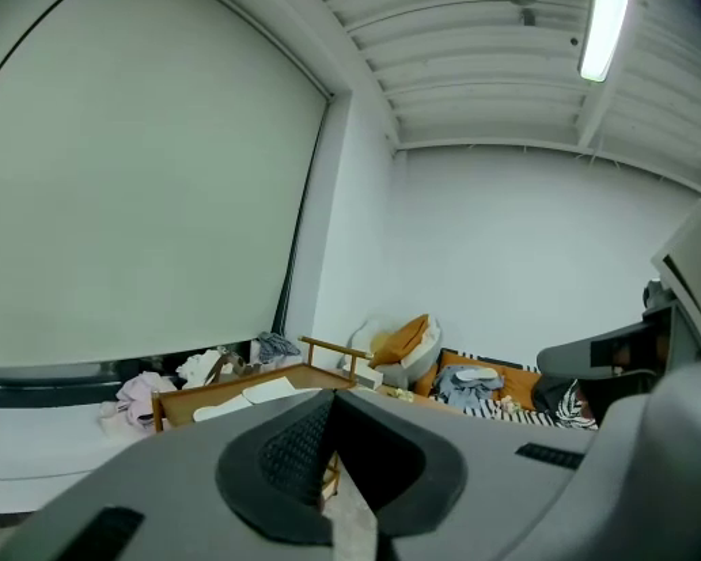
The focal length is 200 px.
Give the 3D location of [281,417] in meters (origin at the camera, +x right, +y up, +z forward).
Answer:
(-0.028, -0.057, 0.071)

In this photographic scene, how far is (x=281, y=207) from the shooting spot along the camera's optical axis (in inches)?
46.88

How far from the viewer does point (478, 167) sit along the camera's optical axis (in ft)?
5.804

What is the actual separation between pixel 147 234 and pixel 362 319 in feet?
5.417

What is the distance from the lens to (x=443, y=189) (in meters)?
1.915

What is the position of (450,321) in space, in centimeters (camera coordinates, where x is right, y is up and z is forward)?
(91.3, -36.3, 176.1)

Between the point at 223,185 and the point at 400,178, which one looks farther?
the point at 400,178

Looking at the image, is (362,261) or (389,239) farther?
(389,239)

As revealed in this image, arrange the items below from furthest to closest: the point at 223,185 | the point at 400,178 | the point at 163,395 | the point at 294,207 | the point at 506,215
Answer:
the point at 400,178, the point at 506,215, the point at 294,207, the point at 223,185, the point at 163,395

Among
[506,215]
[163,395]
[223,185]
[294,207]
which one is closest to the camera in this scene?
[163,395]

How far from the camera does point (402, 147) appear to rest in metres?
2.045

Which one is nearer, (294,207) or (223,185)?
(223,185)

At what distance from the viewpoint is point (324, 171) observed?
1.311 m

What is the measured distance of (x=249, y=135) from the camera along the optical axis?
88.7cm

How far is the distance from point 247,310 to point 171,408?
761 mm

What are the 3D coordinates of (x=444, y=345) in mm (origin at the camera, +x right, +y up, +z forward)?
(872, -588, 1749)

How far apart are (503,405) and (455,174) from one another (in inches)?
81.54

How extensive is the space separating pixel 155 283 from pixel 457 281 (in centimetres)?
210.4

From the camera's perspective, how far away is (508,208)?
5.330ft

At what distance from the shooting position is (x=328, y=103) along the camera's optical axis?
138.1cm

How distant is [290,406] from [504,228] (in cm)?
217.5

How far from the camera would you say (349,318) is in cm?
162.8

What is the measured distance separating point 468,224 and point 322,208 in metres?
1.377
